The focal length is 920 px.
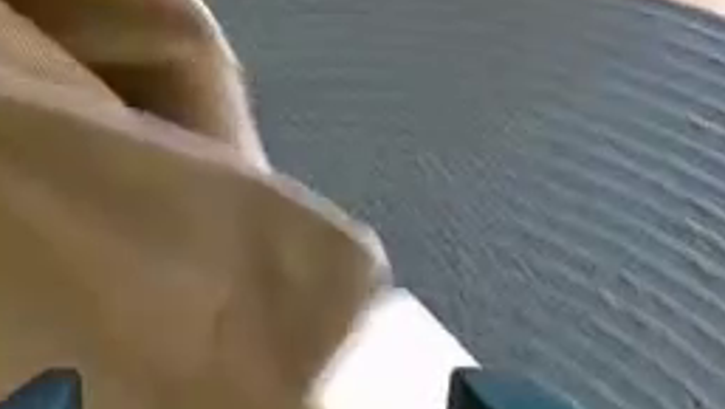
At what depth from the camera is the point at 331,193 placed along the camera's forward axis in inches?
7.71

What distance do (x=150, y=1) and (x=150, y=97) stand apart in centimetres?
1.3

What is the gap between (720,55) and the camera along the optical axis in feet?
0.689

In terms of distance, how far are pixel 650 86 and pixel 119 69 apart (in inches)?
4.96

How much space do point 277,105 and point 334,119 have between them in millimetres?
13

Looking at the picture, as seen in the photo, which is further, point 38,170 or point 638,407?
point 638,407

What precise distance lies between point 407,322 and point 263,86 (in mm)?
67

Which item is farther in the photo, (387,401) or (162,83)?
(387,401)

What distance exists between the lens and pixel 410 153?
0.200 m

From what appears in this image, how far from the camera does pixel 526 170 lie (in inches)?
7.75

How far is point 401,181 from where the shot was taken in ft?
0.645

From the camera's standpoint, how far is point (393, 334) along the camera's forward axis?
0.583 feet

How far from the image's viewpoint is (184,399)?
0.138 metres

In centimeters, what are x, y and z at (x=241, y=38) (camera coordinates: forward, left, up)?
(21.9, 2.9, 4.0)

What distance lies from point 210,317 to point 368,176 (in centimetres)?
7.4

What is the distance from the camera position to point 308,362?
138 millimetres

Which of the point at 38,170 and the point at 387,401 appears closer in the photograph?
the point at 38,170

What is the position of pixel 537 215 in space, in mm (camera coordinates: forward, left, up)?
(191, -33, -3)

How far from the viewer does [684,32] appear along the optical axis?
214mm

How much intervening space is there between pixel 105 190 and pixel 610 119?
0.396 feet

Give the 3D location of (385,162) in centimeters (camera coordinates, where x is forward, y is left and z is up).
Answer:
(19.9, -0.4, 0.9)
